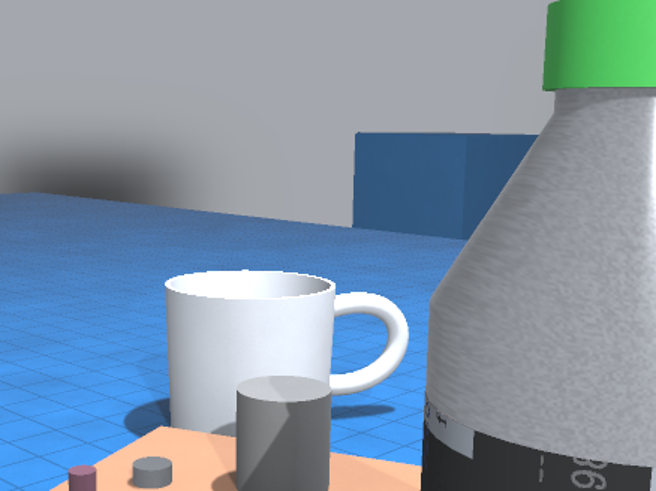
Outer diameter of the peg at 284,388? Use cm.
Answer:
3.2 centimetres
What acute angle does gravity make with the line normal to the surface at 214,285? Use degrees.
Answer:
88 degrees
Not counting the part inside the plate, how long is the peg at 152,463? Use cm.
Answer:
0.7 centimetres
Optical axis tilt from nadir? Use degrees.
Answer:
83 degrees
